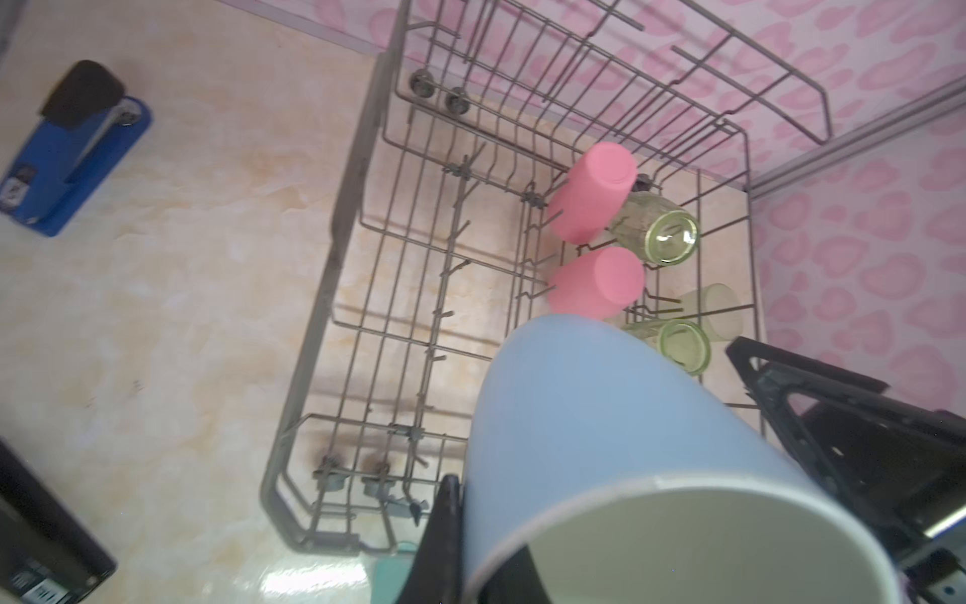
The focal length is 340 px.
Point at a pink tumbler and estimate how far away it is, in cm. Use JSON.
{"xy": [601, 177], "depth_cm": 35.9}
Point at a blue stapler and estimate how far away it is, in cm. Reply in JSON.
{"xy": [95, 122], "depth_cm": 30.9}
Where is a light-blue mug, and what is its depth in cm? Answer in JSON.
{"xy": [588, 439], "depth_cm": 7.1}
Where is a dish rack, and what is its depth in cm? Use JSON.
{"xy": [478, 114], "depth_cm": 49.1}
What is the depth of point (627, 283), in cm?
35.1
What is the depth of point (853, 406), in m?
0.147
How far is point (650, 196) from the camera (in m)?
0.440
